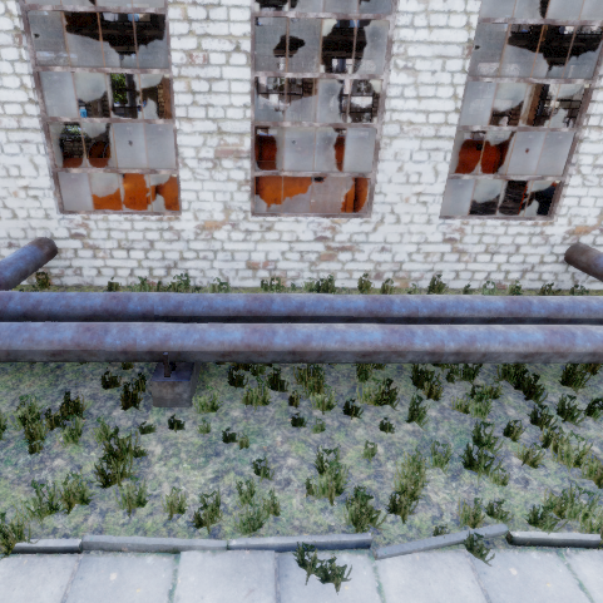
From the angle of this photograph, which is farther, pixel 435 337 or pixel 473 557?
pixel 435 337

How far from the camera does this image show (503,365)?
7.15 meters

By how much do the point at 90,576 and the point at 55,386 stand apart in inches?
131

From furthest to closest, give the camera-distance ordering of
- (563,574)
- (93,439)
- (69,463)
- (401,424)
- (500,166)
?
(500,166), (401,424), (93,439), (69,463), (563,574)

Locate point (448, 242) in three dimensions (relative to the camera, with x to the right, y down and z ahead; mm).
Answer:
(3550, -1478, 10119)

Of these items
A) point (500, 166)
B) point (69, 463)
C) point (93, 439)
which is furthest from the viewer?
point (500, 166)

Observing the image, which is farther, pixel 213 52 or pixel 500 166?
pixel 500 166

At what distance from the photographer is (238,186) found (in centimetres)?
896

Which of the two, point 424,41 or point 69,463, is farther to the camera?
point 424,41

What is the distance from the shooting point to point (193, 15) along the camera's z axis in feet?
24.2

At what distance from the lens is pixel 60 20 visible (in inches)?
806

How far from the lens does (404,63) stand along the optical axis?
323 inches

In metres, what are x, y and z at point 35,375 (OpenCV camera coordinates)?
(-4.51, 1.24, 6.50)

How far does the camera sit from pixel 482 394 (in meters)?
6.63

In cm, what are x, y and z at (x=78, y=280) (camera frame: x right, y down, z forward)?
(-560, -55, 958)

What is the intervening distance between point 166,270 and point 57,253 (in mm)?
2621

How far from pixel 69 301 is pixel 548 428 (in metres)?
7.41

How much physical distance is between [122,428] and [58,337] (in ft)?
5.14

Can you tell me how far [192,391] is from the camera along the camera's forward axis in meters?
6.11

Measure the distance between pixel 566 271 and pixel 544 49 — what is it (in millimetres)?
20660

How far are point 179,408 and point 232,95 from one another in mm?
6289

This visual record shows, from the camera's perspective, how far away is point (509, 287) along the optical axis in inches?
415

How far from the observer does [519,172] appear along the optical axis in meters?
23.6
